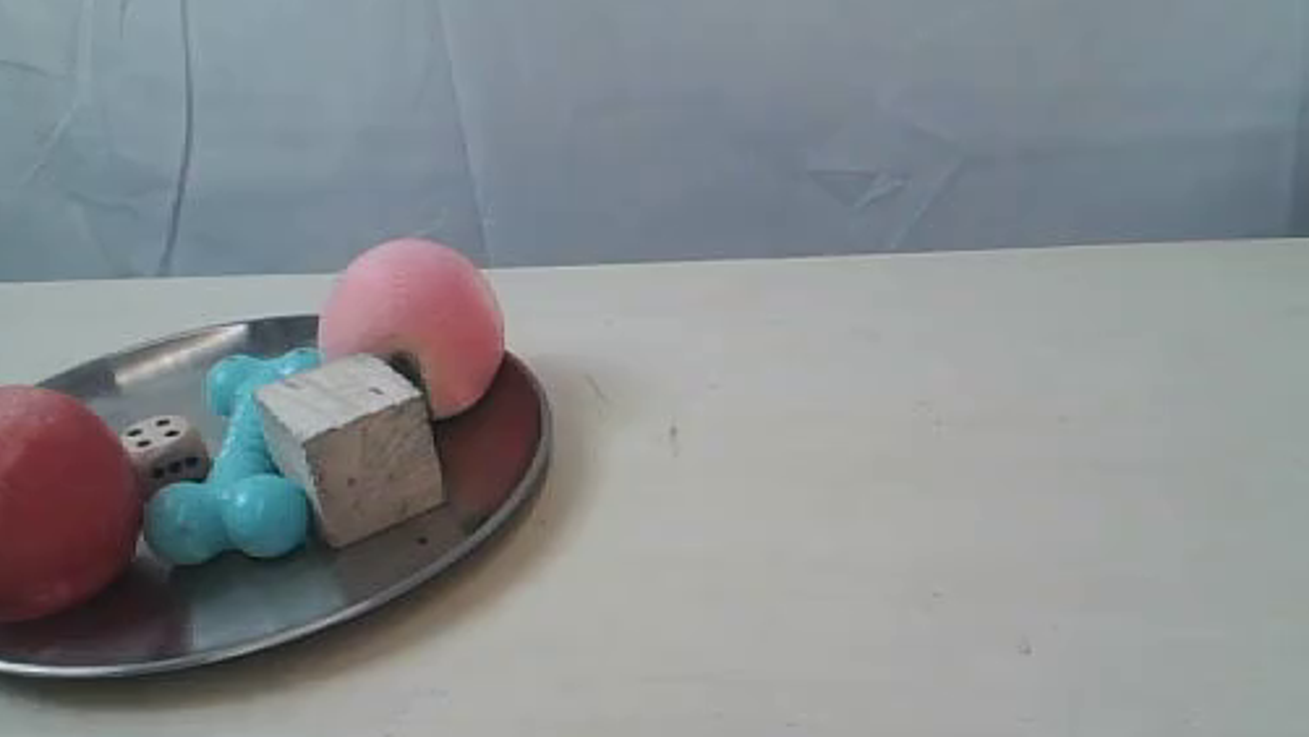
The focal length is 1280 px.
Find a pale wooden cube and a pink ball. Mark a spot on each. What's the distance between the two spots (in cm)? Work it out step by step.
Pale wooden cube: at (348, 442), depth ≈ 46.9 cm
Pink ball: at (411, 322), depth ≈ 52.5 cm
Offset across the image ≈ 5.4 cm
Depth offset = 52.5 − 46.9 = 5.6 cm
Total distance = √(offset across the image² + depth offset²) = √(5.4² + 5.6²) = 7.8 cm
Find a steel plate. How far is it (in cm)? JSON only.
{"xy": [461, 492], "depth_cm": 51.1}
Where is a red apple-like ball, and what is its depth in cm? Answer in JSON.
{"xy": [11, 497], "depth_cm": 43.1}
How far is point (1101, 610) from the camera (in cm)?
42.0
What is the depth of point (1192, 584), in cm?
42.7
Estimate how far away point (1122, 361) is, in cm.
55.6
